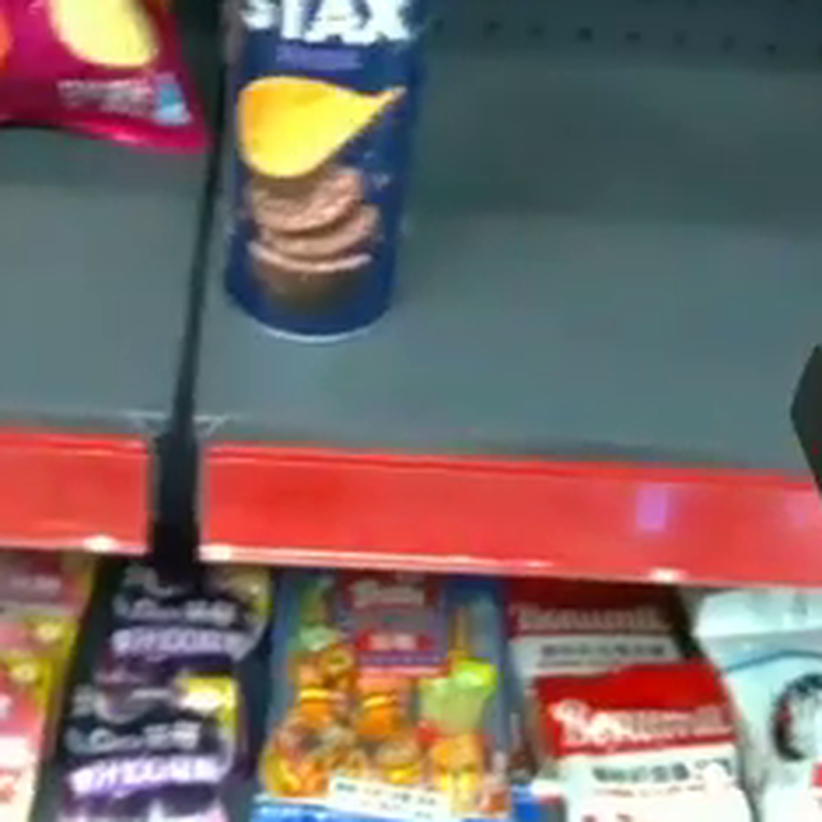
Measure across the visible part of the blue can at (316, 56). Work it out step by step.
True size ~ 5.7 cm
Opposite edges: (233, 52), (418, 63)
Size in pixels = sqrt((418 - 233)**2 + (63 - 52)**2) = 185 px
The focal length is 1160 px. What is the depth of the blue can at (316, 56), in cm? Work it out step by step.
Distance = focal length * true size / size in pixels = 1160 * 5.7 / 185 = 35.7 cm
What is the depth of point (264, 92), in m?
0.36
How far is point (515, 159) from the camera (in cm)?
52.5
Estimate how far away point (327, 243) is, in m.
0.39
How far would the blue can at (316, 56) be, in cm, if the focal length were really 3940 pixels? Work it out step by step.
Distance = focal length * true size / size in pixels = 3940 * 5.7 / 185 = 121.4 cm
